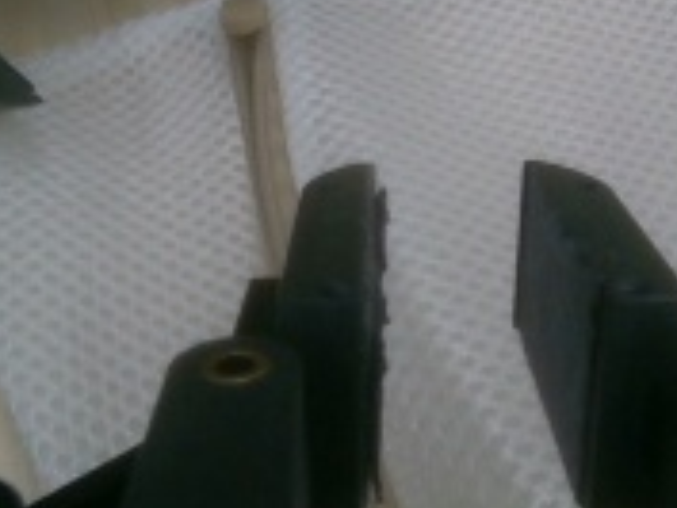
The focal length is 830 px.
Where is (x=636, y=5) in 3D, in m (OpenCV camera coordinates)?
(0.075, -0.062, 0.200)

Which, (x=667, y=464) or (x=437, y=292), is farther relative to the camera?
(x=437, y=292)

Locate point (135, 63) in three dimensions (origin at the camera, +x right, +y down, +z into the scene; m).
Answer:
(-0.050, -0.048, 0.205)

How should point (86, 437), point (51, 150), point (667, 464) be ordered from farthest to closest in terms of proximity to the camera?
point (51, 150) → point (86, 437) → point (667, 464)

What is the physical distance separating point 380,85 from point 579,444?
13.7 cm

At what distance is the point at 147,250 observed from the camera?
0.19 metres

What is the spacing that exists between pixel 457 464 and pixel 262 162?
8.0 centimetres

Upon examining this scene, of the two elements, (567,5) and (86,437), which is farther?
(567,5)

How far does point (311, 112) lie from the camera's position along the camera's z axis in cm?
19.6

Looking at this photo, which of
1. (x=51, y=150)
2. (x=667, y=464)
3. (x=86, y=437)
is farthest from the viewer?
(x=51, y=150)

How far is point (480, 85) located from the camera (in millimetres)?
196

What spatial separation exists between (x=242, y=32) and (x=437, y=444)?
0.11 meters

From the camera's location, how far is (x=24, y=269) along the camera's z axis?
18.8 centimetres

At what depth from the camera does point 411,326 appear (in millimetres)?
171

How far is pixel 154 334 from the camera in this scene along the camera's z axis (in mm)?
178

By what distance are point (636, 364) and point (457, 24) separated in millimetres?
150

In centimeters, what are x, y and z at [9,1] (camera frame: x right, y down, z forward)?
(-8.8, -6.8, 22.0)

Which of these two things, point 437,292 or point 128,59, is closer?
point 437,292

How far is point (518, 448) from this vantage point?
15.3cm

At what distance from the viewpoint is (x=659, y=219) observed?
0.581 feet

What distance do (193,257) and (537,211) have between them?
0.11 m

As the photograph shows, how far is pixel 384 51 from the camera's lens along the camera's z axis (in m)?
0.20

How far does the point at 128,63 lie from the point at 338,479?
6.11 inches
